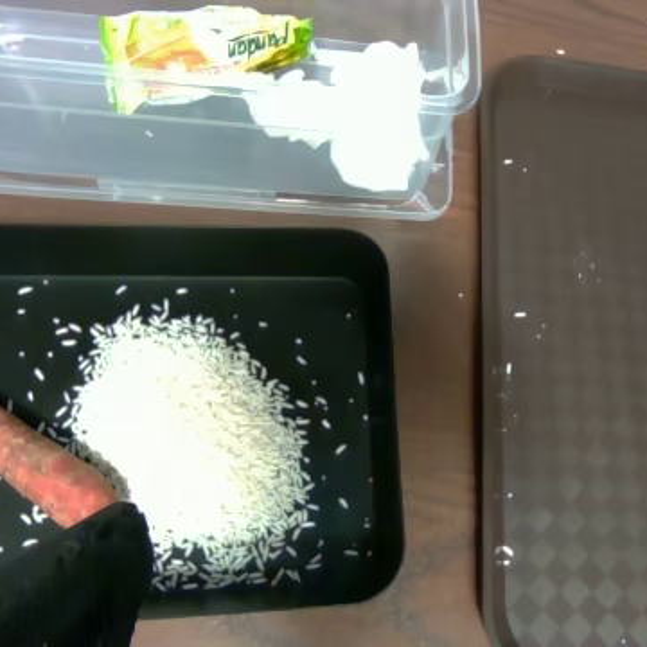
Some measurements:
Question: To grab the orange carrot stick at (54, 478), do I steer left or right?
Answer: Left

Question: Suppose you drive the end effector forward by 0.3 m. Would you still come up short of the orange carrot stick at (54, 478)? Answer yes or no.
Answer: No

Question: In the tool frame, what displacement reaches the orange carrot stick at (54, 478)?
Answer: 0.159 m left, 0.107 m down, 0.134 m forward

